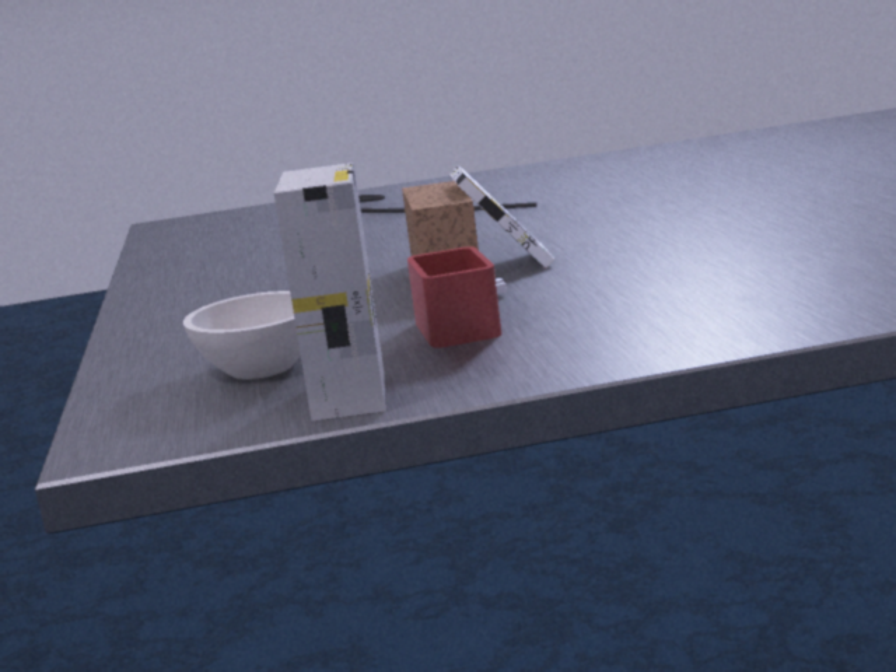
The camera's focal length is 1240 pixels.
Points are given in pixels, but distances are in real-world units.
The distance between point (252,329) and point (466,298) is 0.140 m.
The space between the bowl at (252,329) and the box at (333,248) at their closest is 0.017 m.
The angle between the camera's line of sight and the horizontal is 17°.
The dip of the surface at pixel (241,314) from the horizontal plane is 70°.
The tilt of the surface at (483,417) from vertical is 0°.
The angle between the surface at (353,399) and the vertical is 0°.
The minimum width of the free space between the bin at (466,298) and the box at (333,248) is 0.054 m.
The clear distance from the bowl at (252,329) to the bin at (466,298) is 0.066 m.
